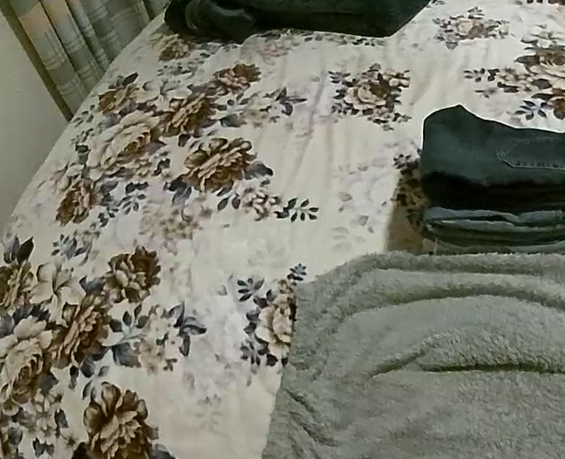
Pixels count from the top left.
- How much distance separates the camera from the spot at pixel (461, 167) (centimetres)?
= 62.3
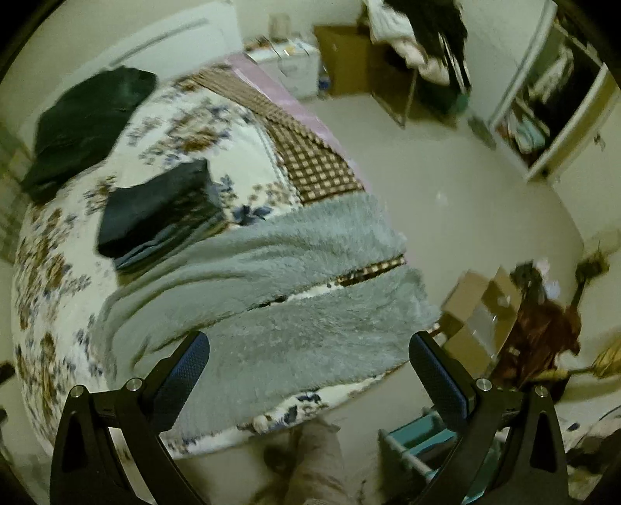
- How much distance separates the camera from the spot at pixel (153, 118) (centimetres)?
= 90.9
